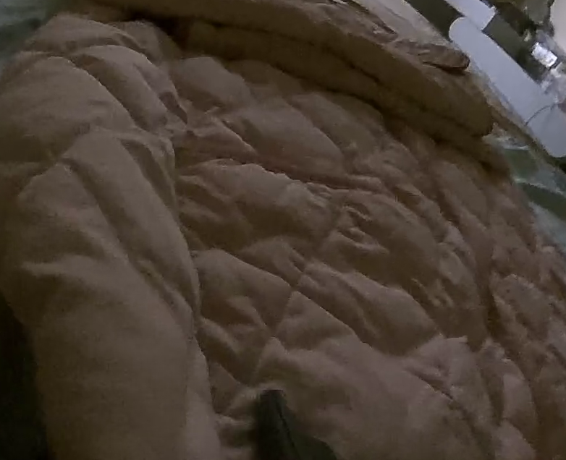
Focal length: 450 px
Query: Report the depth value at the spot at pixel (257, 265). (in inches) No need to be exact.
Result: Approximately 6 in.
Query: Report the depth value at the pink quilted puffer jacket located at (296, 241). (in inches) No need to be exact.
Result: Approximately 7 in.
Query: Report the depth value at the spot at pixel (557, 245). (in inches) No need to be exact.
Result: Approximately 18 in.
Query: Report the depth value at the spot at pixel (276, 30). (in inches) No need to be exact.
Result: Approximately 13 in.
Query: Report the depth value at the spot at pixel (85, 105). (in inches) No need to be exact.
Result: Approximately 6 in.
Query: Report the depth value at the spot at pixel (393, 332). (in inches) No need to be exact.
Result: Approximately 7 in.
Query: Verify: the spot at pixel (198, 3) has smaller depth from the camera than the spot at pixel (347, 46). Write 1 for yes and 0 for no.
Result: 1
Query: I need the actual distance from the pink quilted puffer jacket located at (296, 241) to the spot at pixel (198, 3), not the on-screen one. (in inches) No need to be exact.
Result: It comes to 9 in.
